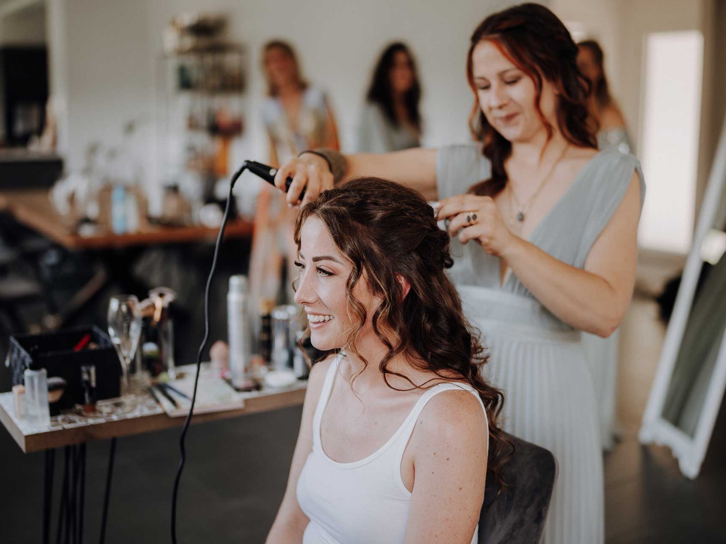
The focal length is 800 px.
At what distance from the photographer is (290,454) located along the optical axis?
3367mm

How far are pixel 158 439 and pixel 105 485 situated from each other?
0.51 m

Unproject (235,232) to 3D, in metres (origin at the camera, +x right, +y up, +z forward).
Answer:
(-0.78, 0.24, 4.89)

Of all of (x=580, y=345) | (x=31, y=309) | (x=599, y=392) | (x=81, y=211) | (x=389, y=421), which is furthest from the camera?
(x=31, y=309)

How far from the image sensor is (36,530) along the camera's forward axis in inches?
106

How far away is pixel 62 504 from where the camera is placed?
1.82 metres

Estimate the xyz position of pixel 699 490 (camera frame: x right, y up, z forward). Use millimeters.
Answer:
(1284, -833, 3054)

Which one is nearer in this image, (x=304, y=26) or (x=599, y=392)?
(x=599, y=392)

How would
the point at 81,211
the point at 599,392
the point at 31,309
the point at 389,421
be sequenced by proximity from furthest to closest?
the point at 31,309 > the point at 81,211 > the point at 599,392 > the point at 389,421

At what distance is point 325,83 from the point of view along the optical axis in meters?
6.51

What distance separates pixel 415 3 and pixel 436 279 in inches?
150

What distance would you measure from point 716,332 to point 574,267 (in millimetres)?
2128

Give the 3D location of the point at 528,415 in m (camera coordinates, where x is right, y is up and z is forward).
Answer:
(0.35, -0.31, 1.71)

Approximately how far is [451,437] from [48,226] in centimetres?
412

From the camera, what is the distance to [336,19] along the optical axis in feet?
20.6

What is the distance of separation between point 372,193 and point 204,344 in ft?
1.44

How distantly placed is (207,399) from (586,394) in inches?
32.6

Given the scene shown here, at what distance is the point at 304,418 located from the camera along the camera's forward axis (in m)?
1.54

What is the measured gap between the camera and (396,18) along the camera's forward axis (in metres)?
5.13

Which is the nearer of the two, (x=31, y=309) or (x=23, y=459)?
(x=23, y=459)

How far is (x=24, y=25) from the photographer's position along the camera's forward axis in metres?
13.0

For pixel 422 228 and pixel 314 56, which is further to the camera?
pixel 314 56

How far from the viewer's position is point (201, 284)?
5.93 m
